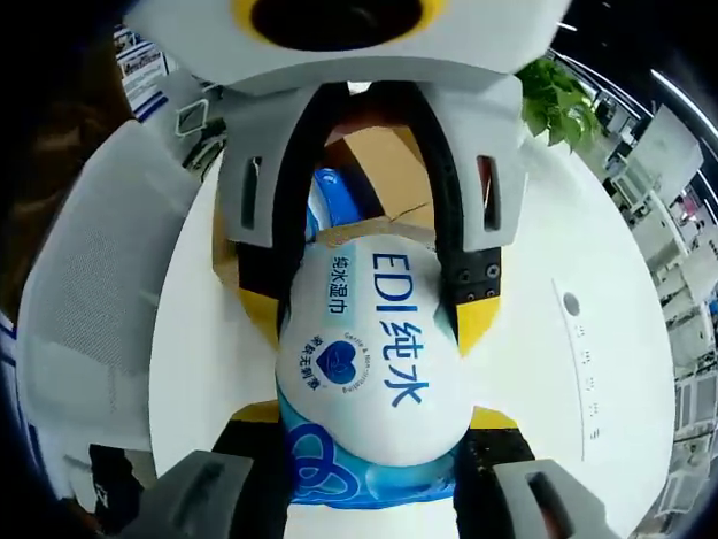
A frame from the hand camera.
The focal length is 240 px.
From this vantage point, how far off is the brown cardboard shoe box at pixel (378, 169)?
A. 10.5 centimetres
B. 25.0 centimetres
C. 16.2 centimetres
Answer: B. 25.0 centimetres
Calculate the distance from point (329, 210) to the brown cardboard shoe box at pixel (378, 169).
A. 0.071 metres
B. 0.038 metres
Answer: A. 0.071 metres
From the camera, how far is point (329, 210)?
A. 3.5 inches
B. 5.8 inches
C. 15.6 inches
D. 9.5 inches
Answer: D. 9.5 inches
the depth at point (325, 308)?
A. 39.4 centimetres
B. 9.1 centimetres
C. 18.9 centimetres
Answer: B. 9.1 centimetres
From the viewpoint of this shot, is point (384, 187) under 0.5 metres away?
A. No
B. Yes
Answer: B. Yes
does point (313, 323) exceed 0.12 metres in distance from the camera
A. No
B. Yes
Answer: A. No
